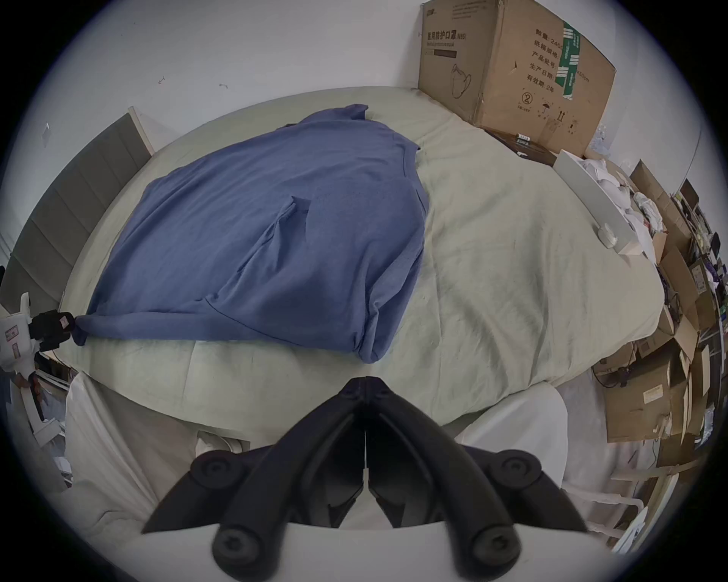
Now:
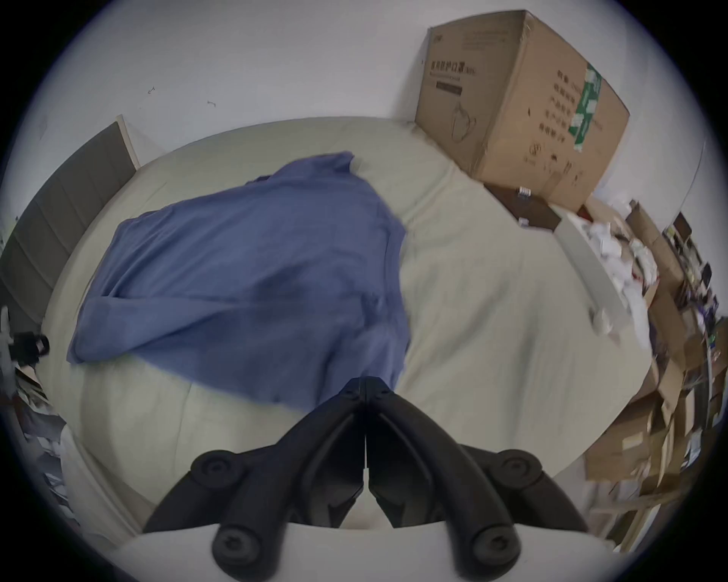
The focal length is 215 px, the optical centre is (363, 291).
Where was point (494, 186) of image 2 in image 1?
[494, 131]
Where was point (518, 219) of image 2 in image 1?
[516, 152]
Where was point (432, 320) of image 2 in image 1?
[447, 198]
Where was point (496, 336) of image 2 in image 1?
[506, 215]
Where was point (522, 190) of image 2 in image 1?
[521, 136]
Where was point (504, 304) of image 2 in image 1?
[508, 197]
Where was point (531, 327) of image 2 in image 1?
[537, 216]
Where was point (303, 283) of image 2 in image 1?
[337, 177]
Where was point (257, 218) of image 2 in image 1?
[290, 149]
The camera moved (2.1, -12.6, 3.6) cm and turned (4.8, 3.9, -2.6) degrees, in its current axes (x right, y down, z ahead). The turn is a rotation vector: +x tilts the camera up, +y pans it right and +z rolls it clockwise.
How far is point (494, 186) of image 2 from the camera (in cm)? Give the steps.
Same point in image 1: (494, 131)
Lens distortion: too large to triangulate
Depth by eye ≈ 44.1 cm
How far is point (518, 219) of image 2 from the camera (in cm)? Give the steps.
Same point in image 1: (516, 152)
Lens distortion: too large to triangulate
Depth by eye ≈ 36.3 cm
